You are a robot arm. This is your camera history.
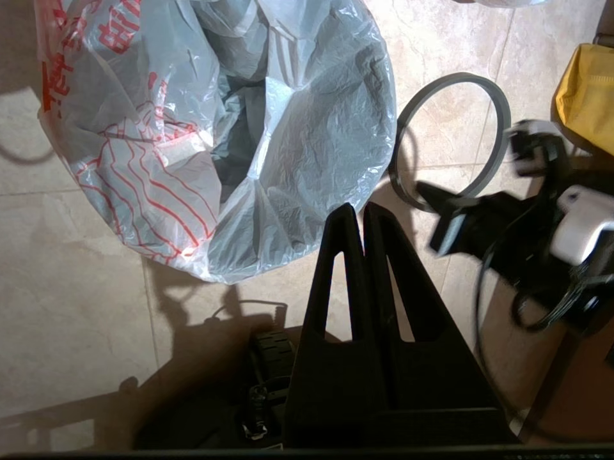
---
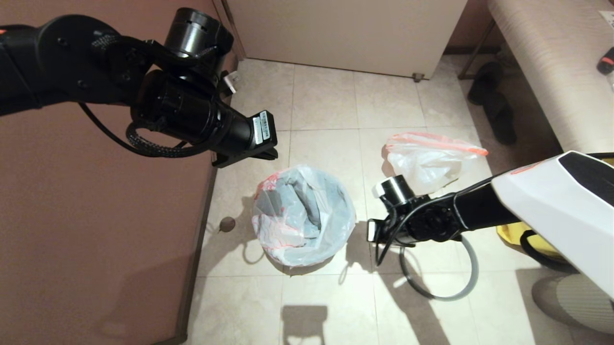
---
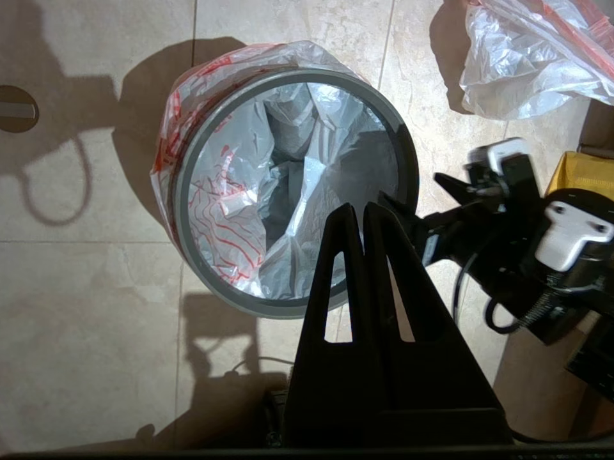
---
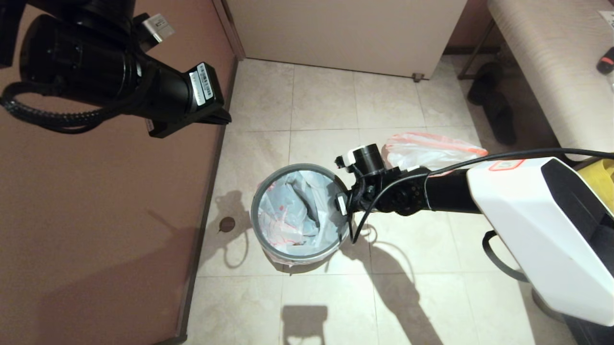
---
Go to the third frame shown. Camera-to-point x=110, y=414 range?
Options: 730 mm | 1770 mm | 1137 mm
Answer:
730 mm
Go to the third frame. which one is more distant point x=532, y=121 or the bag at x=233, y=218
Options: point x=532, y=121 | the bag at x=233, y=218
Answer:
point x=532, y=121
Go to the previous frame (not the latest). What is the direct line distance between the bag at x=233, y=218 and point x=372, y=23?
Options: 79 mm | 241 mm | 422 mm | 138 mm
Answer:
422 mm
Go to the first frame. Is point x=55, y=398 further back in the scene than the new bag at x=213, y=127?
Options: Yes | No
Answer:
Yes
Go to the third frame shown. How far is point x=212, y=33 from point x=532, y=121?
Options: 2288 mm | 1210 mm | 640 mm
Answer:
640 mm
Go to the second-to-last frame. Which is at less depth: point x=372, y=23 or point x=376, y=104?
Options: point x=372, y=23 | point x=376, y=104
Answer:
point x=376, y=104
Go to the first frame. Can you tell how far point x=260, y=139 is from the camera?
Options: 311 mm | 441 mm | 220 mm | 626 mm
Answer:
441 mm
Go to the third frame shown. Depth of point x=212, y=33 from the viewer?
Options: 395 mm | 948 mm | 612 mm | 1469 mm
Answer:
612 mm
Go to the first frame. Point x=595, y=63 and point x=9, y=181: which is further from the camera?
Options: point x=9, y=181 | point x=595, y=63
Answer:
point x=595, y=63
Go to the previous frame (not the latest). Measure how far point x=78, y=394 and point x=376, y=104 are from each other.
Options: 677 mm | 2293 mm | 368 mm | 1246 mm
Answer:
677 mm
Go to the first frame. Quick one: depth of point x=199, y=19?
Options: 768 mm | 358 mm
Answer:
358 mm
